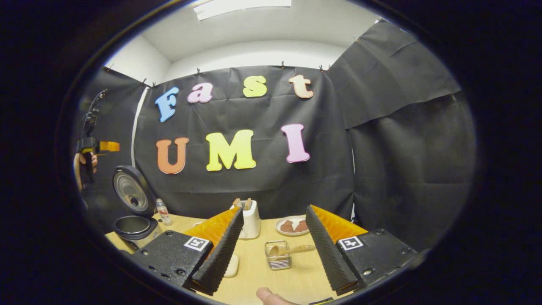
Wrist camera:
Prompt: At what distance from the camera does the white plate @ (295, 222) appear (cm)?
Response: The white plate @ (295, 222) sits about 63.7 cm away.

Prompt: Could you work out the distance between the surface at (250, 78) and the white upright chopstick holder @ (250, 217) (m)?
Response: Around 1.194 m, point to point.

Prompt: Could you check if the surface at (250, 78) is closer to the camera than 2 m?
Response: Yes

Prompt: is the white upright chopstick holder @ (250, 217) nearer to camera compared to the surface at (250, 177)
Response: Yes

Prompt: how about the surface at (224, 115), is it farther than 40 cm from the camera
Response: Yes

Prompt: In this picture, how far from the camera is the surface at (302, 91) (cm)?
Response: About 100.0 cm from the camera.

